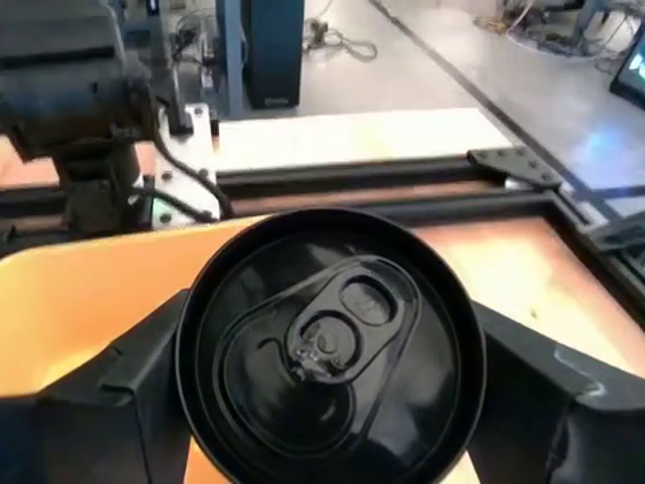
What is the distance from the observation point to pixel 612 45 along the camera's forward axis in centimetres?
314.9

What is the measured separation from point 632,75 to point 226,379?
128.42 inches

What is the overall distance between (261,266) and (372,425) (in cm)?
3.6

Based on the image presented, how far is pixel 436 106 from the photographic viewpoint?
242.1 cm

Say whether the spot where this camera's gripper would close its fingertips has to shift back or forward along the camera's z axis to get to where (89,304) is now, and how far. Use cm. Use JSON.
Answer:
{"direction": "forward", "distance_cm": 12.7}

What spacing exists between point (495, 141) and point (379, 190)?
0.165 m

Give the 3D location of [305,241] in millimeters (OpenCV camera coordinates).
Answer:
(-4, 0, 91)

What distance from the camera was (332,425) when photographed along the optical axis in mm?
77

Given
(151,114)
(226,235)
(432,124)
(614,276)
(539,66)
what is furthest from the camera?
(539,66)

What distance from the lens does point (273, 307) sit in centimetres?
8.4

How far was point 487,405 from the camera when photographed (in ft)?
0.281

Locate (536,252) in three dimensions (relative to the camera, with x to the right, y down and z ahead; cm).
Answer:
(17.3, 0.8, 36.9)

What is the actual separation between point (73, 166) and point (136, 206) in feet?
0.188

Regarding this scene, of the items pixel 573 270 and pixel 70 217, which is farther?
pixel 573 270

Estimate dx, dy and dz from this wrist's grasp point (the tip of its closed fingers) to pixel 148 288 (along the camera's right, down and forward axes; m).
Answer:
(-0.100, 0.008, 0.130)

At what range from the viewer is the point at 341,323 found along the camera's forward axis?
0.270ft

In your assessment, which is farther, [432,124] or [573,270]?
[432,124]

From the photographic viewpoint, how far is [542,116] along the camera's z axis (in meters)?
2.432

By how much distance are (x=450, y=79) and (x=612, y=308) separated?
8.646 feet

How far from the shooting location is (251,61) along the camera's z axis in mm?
1982

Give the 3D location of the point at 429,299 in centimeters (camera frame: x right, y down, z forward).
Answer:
(2.1, 1.1, 8.9)

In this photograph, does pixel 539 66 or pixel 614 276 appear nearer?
pixel 614 276

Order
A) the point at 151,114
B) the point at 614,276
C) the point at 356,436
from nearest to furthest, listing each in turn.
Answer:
the point at 356,436
the point at 151,114
the point at 614,276

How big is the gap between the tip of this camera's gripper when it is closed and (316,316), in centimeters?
2.9

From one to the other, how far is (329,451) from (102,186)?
0.268 m

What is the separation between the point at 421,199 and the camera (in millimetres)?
381

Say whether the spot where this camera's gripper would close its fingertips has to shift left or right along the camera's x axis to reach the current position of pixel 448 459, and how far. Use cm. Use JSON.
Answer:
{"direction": "right", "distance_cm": 2.1}
